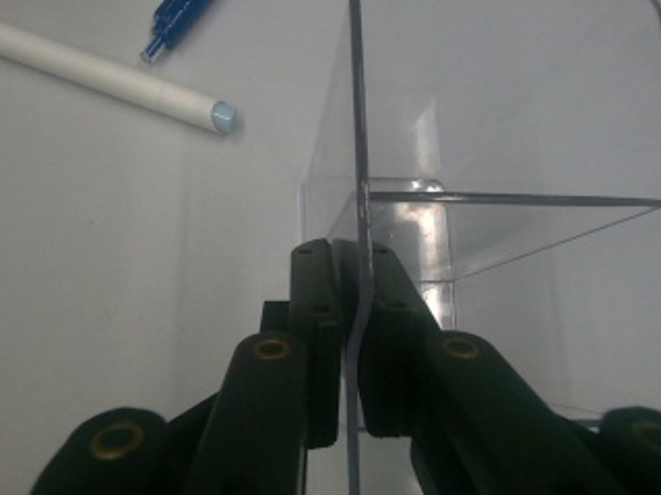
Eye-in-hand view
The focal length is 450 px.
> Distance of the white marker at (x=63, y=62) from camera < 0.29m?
Yes.
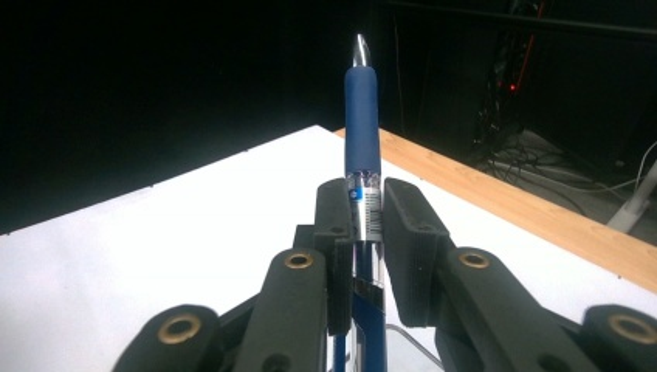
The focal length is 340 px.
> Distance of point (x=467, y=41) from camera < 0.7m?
No.
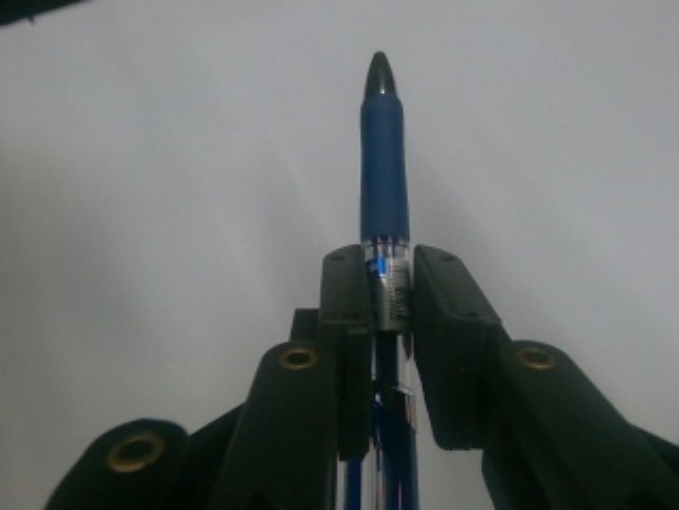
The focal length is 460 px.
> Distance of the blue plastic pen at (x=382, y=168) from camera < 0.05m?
No.
